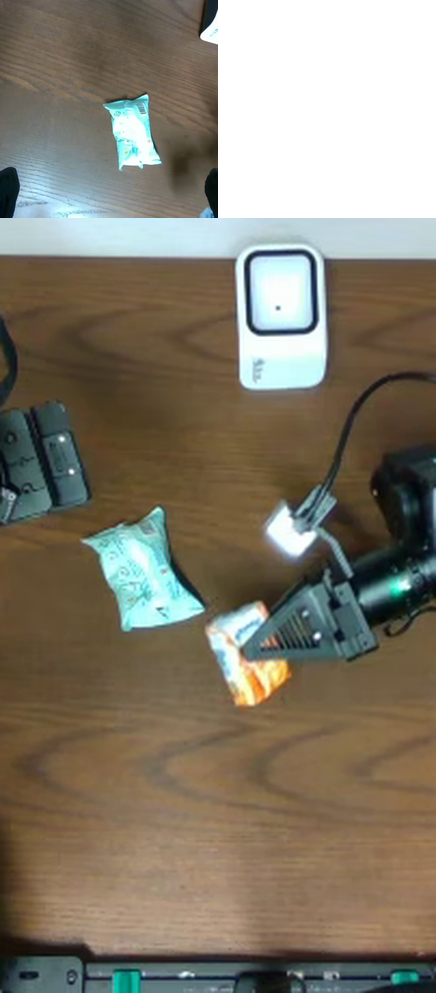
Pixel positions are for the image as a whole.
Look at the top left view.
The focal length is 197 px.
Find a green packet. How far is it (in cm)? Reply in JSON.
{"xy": [133, 133], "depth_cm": 33.3}
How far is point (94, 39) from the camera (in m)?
0.364
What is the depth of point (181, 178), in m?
0.380
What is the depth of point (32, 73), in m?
0.342
